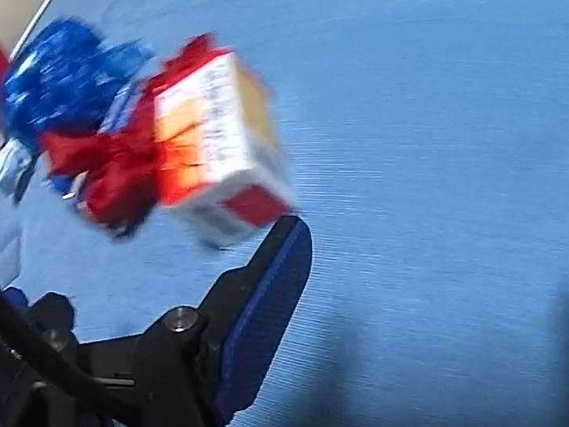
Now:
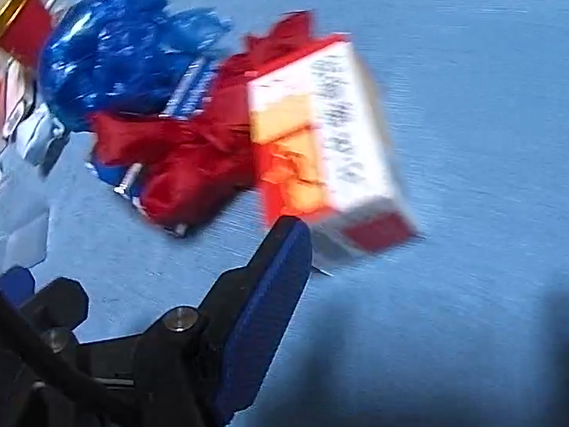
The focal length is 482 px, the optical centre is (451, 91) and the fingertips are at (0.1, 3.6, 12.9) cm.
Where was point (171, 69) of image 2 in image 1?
[106, 94]
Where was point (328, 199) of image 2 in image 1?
[204, 177]
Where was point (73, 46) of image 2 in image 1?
[23, 80]
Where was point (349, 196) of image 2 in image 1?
[219, 173]
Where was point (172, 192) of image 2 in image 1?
[107, 193]
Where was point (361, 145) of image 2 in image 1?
[231, 132]
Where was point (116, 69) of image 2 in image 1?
[58, 97]
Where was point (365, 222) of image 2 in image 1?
[234, 193]
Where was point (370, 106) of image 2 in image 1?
[243, 103]
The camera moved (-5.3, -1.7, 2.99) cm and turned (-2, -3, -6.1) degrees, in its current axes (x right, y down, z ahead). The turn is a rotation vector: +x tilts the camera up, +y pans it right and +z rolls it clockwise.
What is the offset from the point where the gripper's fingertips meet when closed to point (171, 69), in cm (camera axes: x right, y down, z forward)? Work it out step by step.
In image 1: (106, 94)
Lens distortion: too large to triangulate
Depth by eye: about 21.1 cm
Right of the camera: about -14.0 cm
Down from the camera: about -1.1 cm
From the fingertips = (right, down, depth) - fingertips = (-14.0, -1.1, 21.1) - (0.1, 3.6, 12.9) = (-14.1, -4.7, 8.2) cm
Between the fingers? no
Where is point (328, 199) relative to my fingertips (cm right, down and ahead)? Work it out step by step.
In image 1: (204, 177)
Lens distortion: too large to triangulate
Depth by eye: about 15.3 cm
Right of the camera: about -4.1 cm
Down from the camera: about 3.6 cm
From the fingertips = (right, down, depth) - fingertips = (-4.1, 3.6, 15.3) - (0.1, 3.6, 12.9) = (-4.2, 0.0, 2.4) cm
Between the fingers? no
